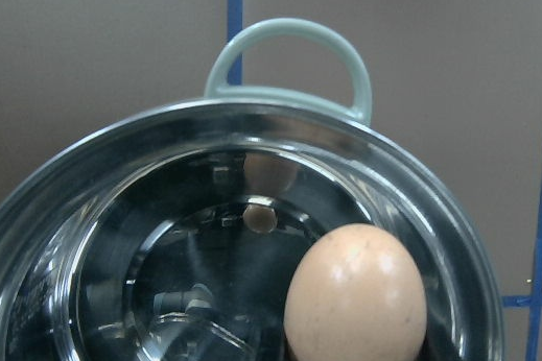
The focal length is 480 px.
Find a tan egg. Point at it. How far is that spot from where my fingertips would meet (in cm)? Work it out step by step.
Where the fingertips would meet: pixel (352, 354), depth ≈ 16.0 cm
Tan egg: pixel (355, 310), depth ≈ 13.5 cm
Forward = object depth − fingertip depth = 13.5 − 16.0 = -2.5 cm
Right of the fingertips ≈ -0.1 cm
Down from the fingertips ≈ -2.2 cm
Distance = √(forward² + right² + down²) = √((-2.5)² + (-0.1)² + (-2.2)²) = 3.3 cm
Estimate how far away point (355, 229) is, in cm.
16.9
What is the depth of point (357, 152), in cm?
20.4
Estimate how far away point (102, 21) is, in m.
0.300
